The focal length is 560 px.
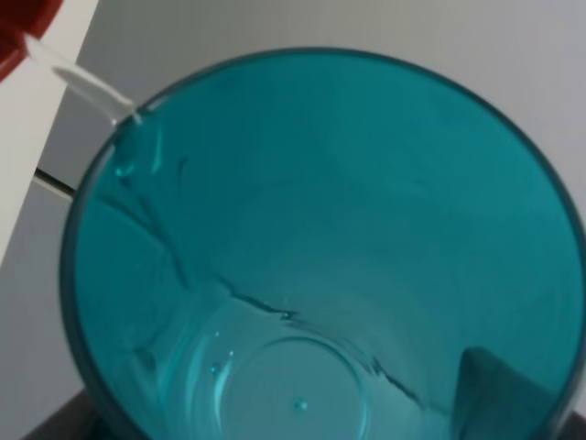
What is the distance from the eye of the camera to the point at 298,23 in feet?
1.111

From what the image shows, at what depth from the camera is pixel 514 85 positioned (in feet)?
1.072

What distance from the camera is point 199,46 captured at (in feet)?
1.133

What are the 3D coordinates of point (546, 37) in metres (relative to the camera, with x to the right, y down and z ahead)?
(0.145, -0.106, 0.325)

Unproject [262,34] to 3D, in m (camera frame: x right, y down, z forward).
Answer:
(-0.020, -0.113, 0.341)

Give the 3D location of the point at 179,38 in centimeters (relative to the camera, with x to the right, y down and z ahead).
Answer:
(-7.1, -11.1, 34.2)

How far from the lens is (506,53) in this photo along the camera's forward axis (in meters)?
0.327

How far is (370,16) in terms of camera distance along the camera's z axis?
0.334 m

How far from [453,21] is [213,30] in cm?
14.3

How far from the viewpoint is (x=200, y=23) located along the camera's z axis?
0.341 meters

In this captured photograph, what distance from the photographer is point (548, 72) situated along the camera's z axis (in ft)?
1.073

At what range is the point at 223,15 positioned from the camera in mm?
341

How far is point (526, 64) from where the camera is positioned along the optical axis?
0.327 m
